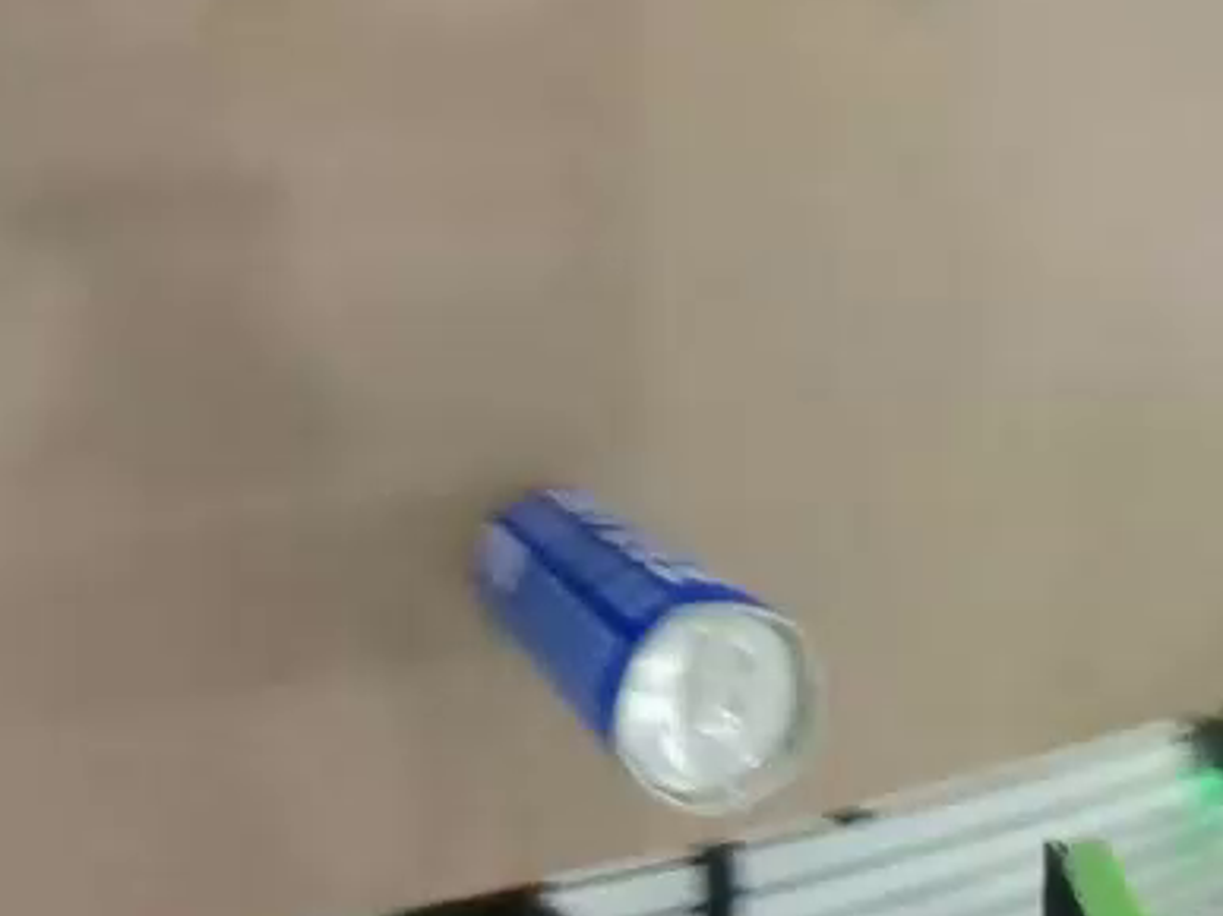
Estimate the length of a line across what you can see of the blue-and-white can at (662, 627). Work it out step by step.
Real span ≈ 4.6 cm
Opposite edges: (573, 709), (715, 579)
Apparent span = sqrt((715 - 573)^2 + (709 - 579)^2) = 193 px
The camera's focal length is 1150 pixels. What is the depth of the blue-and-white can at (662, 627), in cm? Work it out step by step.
Distance = focal length * real span / apparent span = 1150 * 4.6 / 193 = 27.4 cm
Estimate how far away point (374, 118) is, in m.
0.317
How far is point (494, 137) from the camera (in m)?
0.333
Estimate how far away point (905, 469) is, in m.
0.423
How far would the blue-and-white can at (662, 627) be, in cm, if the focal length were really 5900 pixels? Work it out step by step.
Distance = focal length * real span / apparent span = 5900 * 4.6 / 193 = 140.6 cm
